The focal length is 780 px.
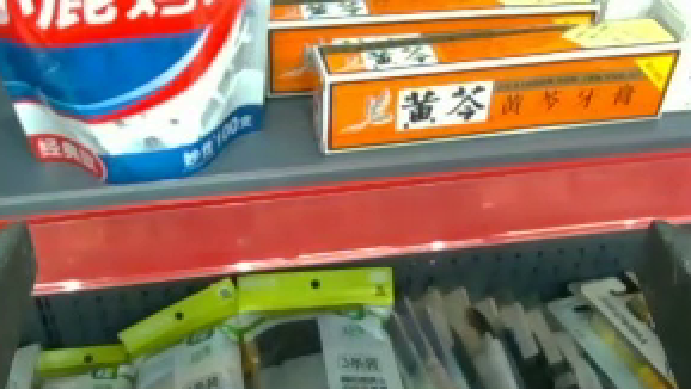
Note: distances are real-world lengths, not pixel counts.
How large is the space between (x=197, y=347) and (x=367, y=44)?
0.414m

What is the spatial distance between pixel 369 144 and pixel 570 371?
456 mm

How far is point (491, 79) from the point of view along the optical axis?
0.407m

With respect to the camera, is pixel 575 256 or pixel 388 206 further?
pixel 575 256

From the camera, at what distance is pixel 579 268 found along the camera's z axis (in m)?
0.896

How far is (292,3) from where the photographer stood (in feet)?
1.478

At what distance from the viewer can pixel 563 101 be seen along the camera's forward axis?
424 mm

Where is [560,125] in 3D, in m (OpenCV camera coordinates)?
(0.111, -0.035, 0.433)

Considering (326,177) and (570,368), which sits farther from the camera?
(570,368)

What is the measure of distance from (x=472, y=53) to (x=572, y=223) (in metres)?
0.102

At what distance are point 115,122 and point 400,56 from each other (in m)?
0.143

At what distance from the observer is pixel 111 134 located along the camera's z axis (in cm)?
37.3

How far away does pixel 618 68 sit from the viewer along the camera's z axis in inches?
16.53

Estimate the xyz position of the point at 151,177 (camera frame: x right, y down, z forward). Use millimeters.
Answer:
(-98, -8, 388)

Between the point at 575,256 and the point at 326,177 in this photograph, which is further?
the point at 575,256

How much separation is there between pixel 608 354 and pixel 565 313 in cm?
6.0

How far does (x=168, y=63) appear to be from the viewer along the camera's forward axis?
362 millimetres

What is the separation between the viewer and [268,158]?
40.5 centimetres

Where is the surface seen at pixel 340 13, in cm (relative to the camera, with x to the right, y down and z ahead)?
(-0.5, -9.7, 44.1)

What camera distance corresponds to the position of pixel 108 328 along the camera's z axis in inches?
31.09

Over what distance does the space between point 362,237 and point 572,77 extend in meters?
0.133
